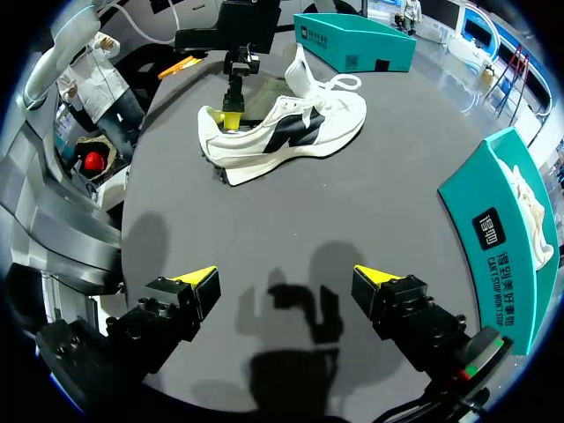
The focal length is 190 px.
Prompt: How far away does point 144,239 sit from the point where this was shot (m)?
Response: Approx. 0.271 m.

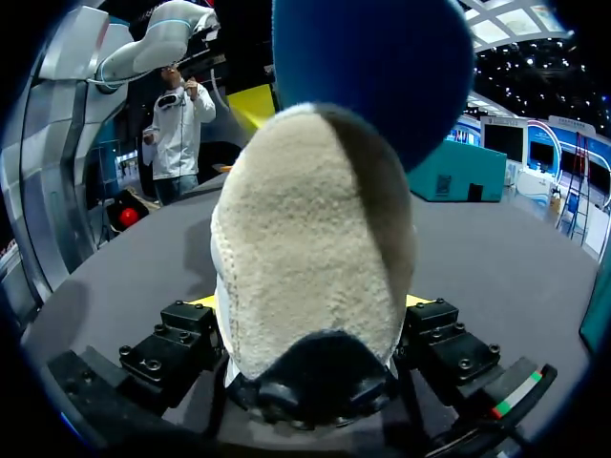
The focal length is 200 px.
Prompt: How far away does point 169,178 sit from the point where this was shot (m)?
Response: Approx. 1.133 m.

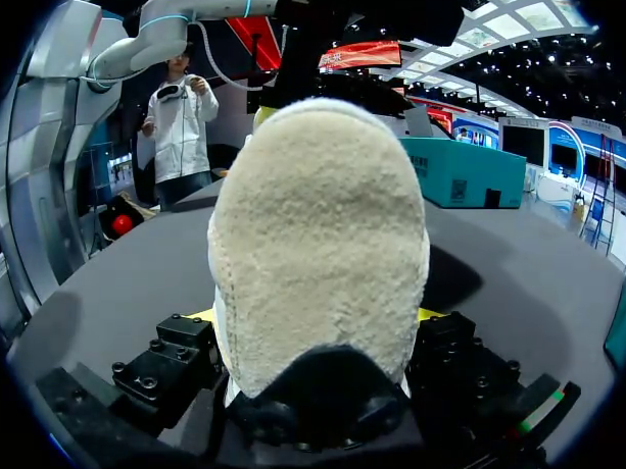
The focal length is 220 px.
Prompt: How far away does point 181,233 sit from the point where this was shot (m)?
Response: Approx. 0.296 m.

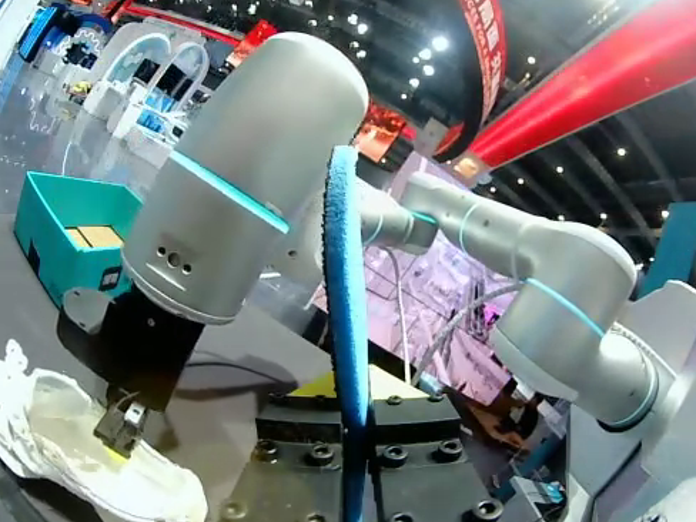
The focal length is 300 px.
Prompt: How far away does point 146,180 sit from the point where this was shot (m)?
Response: Approx. 3.486 m.

